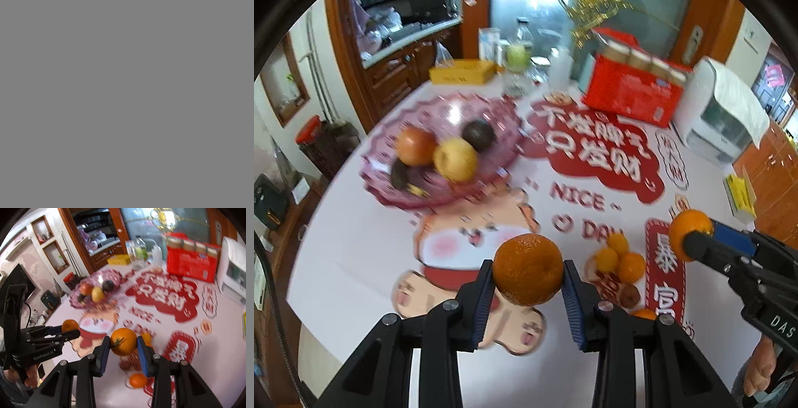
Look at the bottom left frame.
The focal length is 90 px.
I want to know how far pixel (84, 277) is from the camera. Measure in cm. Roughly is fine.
Around 145 centimeters
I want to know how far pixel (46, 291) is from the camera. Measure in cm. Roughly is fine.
Around 114 centimeters
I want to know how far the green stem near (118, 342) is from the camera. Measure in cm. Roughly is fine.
Around 11 centimeters
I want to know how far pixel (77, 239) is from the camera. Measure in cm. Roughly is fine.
Around 85 centimeters
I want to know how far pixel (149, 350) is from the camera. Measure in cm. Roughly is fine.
Around 9 centimeters
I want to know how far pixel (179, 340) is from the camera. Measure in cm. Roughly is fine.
Around 24 centimeters
